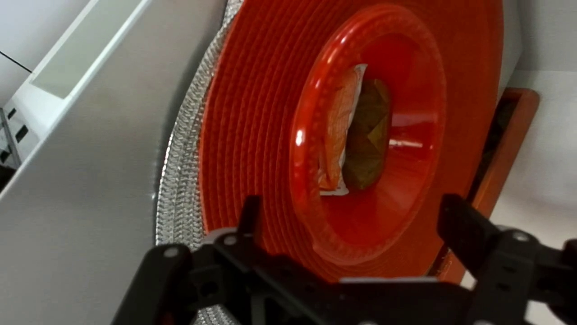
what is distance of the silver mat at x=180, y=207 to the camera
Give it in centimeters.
Around 17cm.
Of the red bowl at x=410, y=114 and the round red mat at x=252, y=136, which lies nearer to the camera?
Looks like the round red mat.
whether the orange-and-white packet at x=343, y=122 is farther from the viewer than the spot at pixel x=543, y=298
yes
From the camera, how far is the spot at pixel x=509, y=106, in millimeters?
That's 512mm.
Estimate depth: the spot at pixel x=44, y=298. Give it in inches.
It's 6in away.
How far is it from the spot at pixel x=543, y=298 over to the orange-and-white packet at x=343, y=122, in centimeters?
About 13cm.
